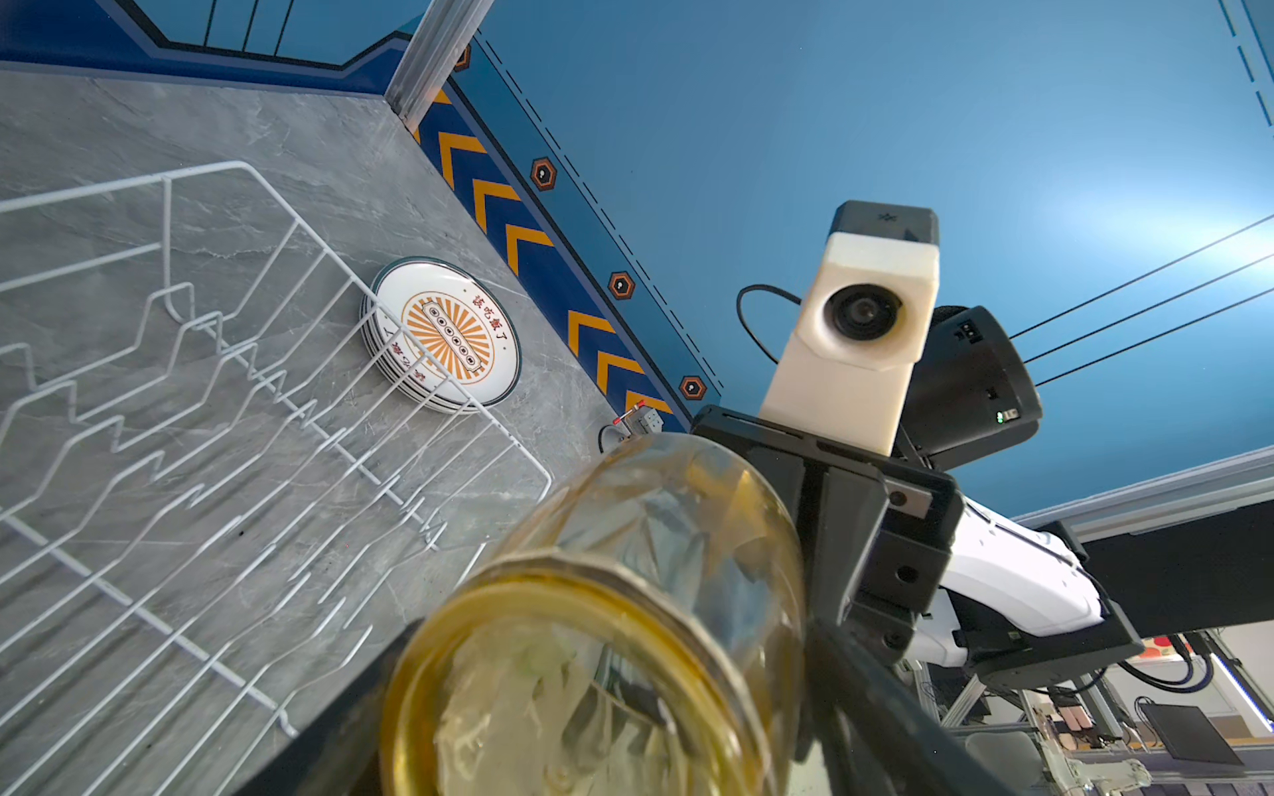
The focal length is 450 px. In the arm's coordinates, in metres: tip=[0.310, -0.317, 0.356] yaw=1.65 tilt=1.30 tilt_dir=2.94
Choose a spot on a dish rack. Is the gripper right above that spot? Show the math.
Dish rack: at (245, 509)
Going straight down, the gripper lands at: (219, 758)
Error right in the picture ≈ -0.050 m (as if seen from straight overhead; perspective puts the point's pixel right of the landing spot)
Error up in the picture ≈ 0.135 m
Picture right, in the arm's axes = (cos(yaw), sin(yaw)) = (cos(1.65), sin(1.65)) = (-0.079, 0.997)
Picture up, in the arm's axes = (-sin(yaw), cos(yaw)) = (-0.997, -0.079)
Move = error right * picture right + error up * picture up = -0.050 * (-0.079, 0.997) + 0.135 * (-0.997, -0.079) = (-0.131, -0.061) m
Target = tip + move = (0.310, -0.317) + (-0.131, -0.061) = (0.179, -0.378) m
Length of the move = sqrt((-0.131)^2 + (-0.061)^2) = 0.145 m
Lined up (within 0.02 m)? 0.145 >= 0.02, so no
